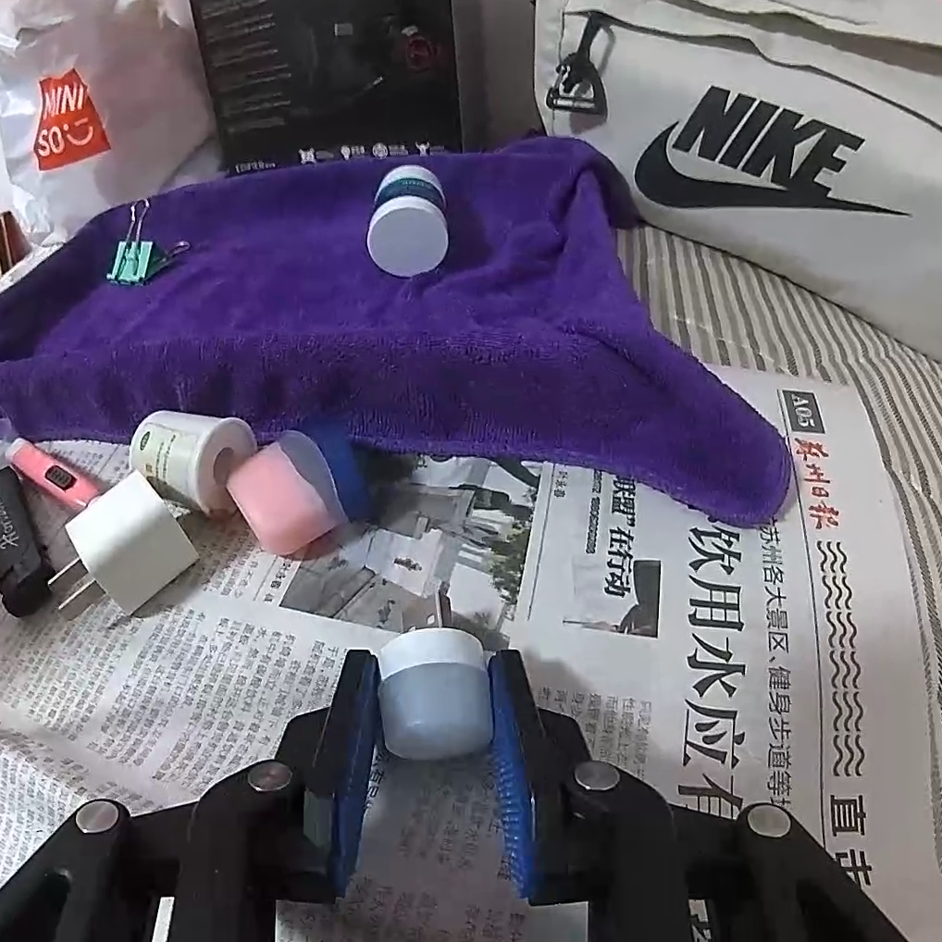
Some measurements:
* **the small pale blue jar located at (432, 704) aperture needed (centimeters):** 2
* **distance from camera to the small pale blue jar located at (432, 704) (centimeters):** 10
